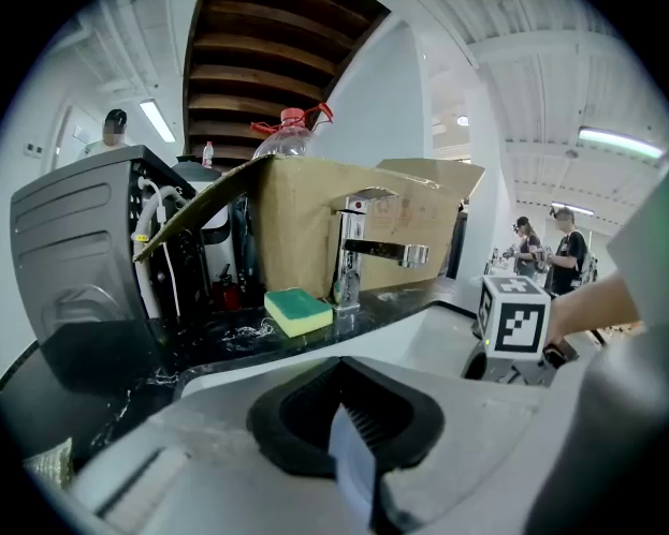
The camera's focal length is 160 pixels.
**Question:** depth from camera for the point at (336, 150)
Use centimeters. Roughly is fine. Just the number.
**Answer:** 123

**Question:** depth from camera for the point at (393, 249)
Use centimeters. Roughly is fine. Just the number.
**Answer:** 15

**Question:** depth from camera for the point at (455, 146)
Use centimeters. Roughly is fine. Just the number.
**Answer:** 279

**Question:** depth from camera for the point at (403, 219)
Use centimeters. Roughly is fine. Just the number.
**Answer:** 32

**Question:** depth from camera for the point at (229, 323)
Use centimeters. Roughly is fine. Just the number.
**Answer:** 18

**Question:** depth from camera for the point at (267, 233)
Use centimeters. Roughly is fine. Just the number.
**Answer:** 27

